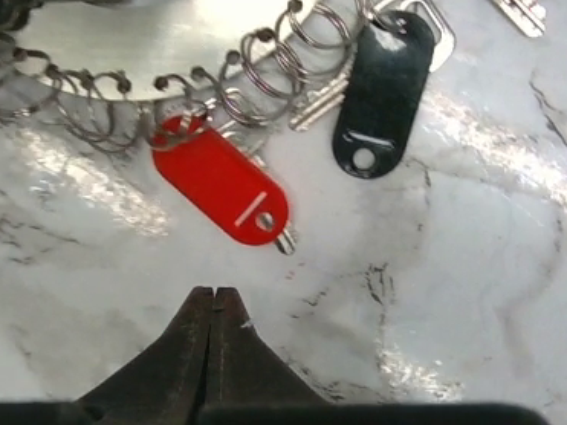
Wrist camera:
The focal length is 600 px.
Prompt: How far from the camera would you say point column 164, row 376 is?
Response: Approximately 8.8 cm.

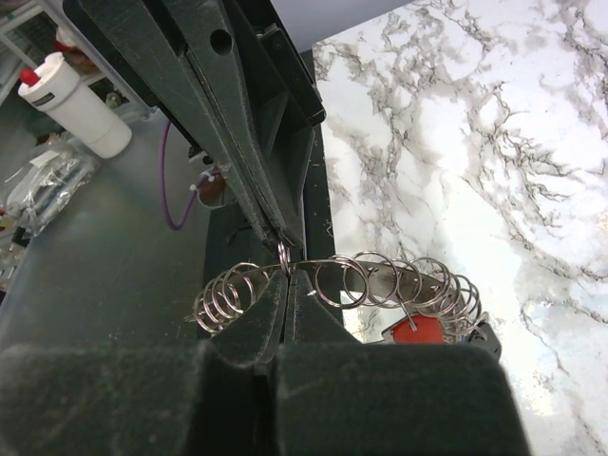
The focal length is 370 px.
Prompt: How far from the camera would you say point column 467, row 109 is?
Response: Approximately 42.2 cm.

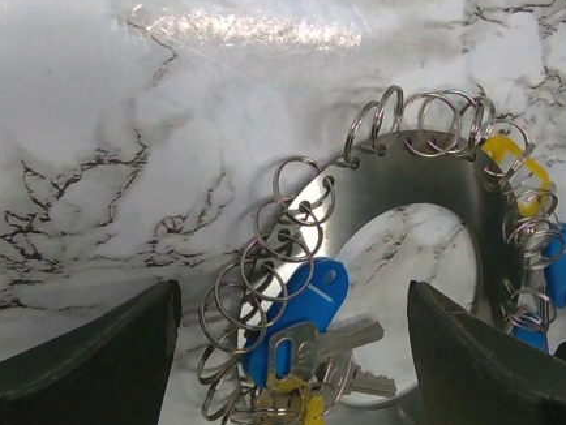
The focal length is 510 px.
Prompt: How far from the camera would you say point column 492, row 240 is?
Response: Approximately 21.4 cm.

